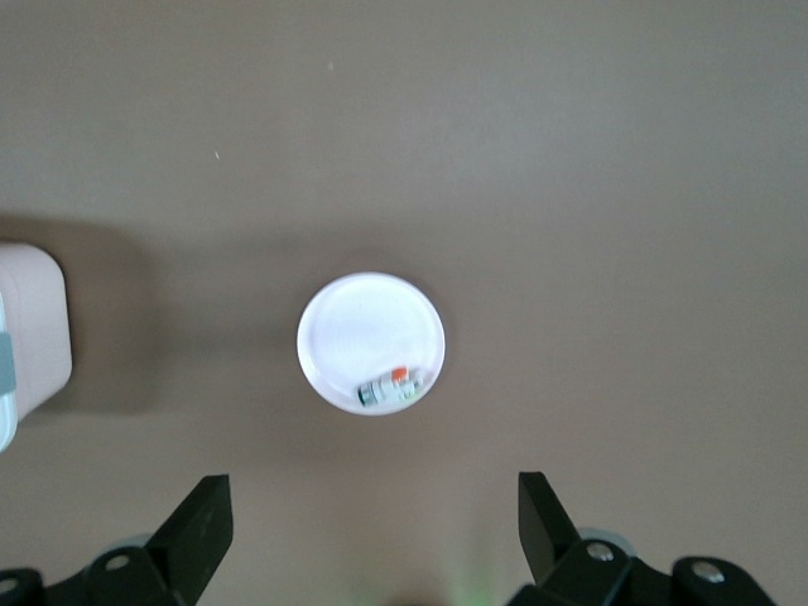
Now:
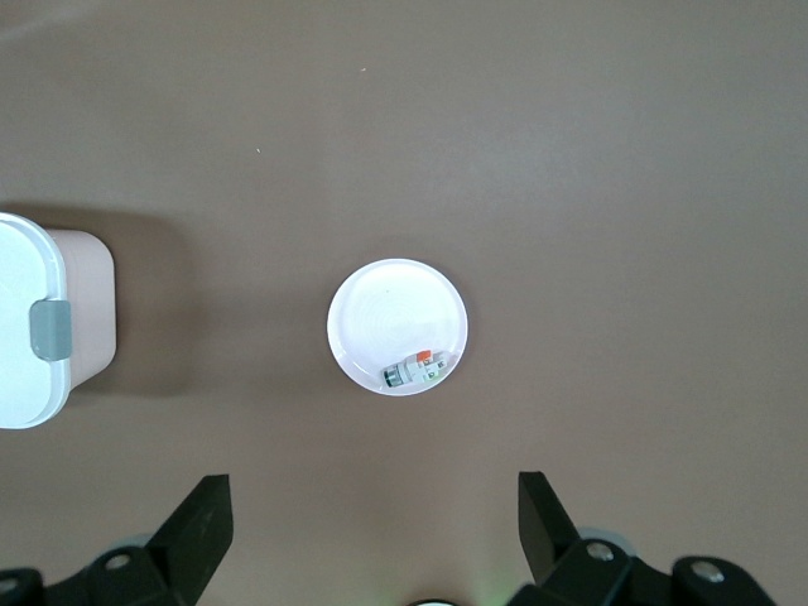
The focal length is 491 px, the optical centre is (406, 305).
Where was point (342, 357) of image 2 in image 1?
[314, 376]
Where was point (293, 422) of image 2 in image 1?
[265, 438]
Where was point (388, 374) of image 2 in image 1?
[362, 392]
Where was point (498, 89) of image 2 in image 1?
[479, 87]
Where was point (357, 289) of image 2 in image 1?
[328, 306]
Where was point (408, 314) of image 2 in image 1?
[383, 329]
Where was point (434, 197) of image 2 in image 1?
[410, 206]
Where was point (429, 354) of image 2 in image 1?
[405, 371]
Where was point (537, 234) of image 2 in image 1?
[519, 245]
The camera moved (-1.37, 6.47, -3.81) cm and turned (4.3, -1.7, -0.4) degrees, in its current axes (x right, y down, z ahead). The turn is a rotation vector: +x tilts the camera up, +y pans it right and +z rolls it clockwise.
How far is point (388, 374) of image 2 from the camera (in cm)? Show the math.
Same point in image 1: (362, 392)
Lens distortion: small
Without the rotation = (362, 392) rotated by (-4.3, 1.7, 0.4) degrees = (375, 430)
Parallax in y = 430 − 374 = 56 px
Pixels from centre = 430 − 305 = 125 px
Depth = (focal length × move down − pixels from centre × move ahead) ÷ parallax = (491 × 6.47 − 125 × (-3.81)) ÷ 56 = (3176.77 − (-476.25)) ÷ 56 = 3653.02 ÷ 56 = 65.2 cm
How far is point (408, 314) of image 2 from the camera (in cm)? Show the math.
Same point in image 1: (383, 329)
Lens distortion: small
Without the rotation = (383, 329) rotated by (-4.3, 1.7, 0.4) degrees = (397, 366)
Parallax in y = 366 − 314 = 52 px
Pixels from centre = 366 − 305 = 61 px
Depth = (focal length × move down − pixels from centre × move ahead) ÷ parallax = (491 × 6.47 − 61 × (-3.81)) ÷ 52 = (3176.77 − (-232.41)) ÷ 52 = 3409.18 ÷ 52 = 65.6 cm
